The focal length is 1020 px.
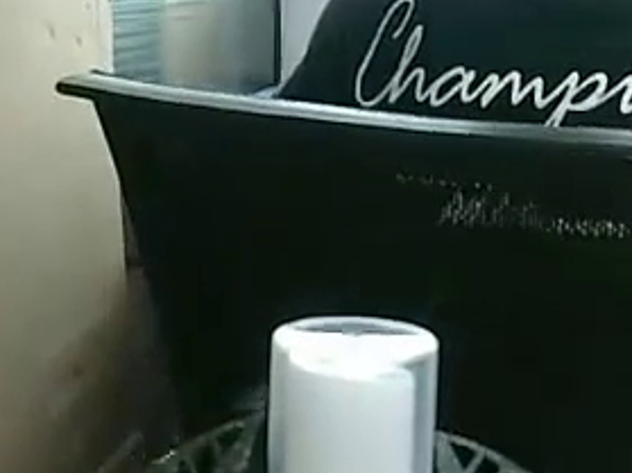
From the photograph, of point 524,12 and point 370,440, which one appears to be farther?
point 524,12

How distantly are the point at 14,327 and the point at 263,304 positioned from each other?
0.72 metres

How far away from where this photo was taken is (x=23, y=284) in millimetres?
1262

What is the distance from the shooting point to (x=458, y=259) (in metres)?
0.56

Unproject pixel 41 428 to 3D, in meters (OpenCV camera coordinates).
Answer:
(-0.347, 0.245, 1.310)

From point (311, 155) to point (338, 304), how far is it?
97 millimetres

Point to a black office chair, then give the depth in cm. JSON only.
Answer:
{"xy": [540, 347], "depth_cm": 57.9}

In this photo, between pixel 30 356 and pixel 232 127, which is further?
pixel 30 356

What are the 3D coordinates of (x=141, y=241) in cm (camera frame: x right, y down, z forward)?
(-10.7, 0.3, 63.7)

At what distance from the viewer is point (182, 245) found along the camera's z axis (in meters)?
0.61

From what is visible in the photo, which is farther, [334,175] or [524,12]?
[524,12]

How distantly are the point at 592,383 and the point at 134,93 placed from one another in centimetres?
30.7

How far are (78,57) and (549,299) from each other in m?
0.94

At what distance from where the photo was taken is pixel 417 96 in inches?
33.18

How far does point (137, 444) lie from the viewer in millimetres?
1556

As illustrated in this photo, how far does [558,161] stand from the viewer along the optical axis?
0.51 metres

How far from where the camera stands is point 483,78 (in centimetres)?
82.9

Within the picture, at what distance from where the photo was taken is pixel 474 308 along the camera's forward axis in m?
0.57
